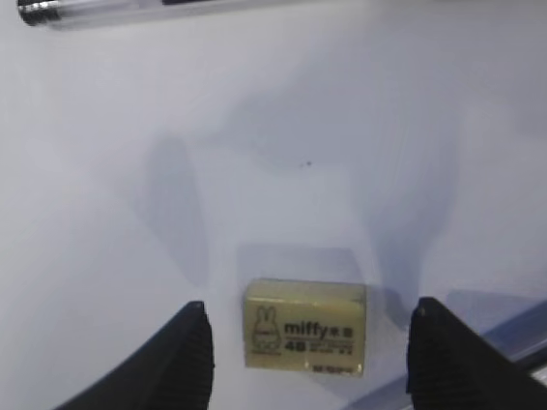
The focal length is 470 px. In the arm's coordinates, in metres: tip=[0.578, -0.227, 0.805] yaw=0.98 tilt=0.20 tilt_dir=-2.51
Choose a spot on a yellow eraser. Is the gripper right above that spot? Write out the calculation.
Yellow eraser: at (304, 325)
Going straight down, the gripper lands at: (307, 311)
Offset right in the picture ~ -0.001 m
Offset up in the picture ~ -0.004 m
Picture right, in the arm's axes = (cos(yaw), sin(yaw)) = (cos(0.98), sin(0.98)) = (0.557, 0.830)
Picture up, in the arm's axes = (-sin(yaw), cos(yaw)) = (-0.830, 0.557)
Move = offset right * picture right + offset up * picture up = -0.001 * (0.557, 0.830) + (-0.004) * (-0.830, 0.557) = (0.003, -0.003) m
Target = tip + move = (0.578, -0.227) + (0.003, -0.003) = (0.581, -0.230) m
Distance to move = sqrt(0.003**2 + (-0.003)**2) = 0.004 m
Lined up (within 0.02 m)? 0.004 < 0.02, so yes
